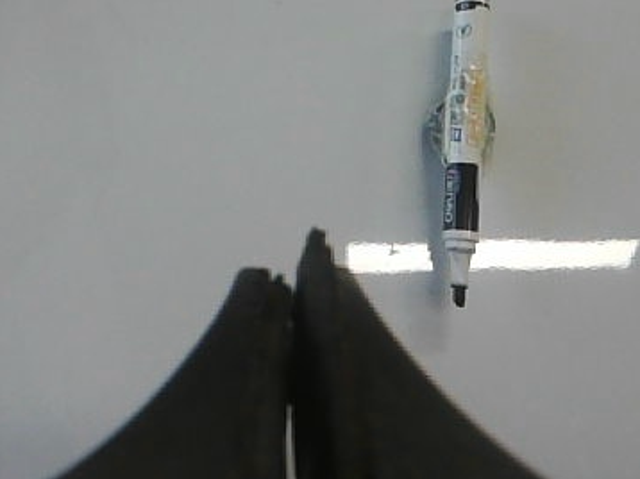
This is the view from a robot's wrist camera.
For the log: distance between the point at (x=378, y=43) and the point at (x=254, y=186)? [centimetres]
8.6

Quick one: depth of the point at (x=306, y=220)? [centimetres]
38.2

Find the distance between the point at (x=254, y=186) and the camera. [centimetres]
38.2

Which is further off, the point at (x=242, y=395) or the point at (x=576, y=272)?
point at (x=576, y=272)

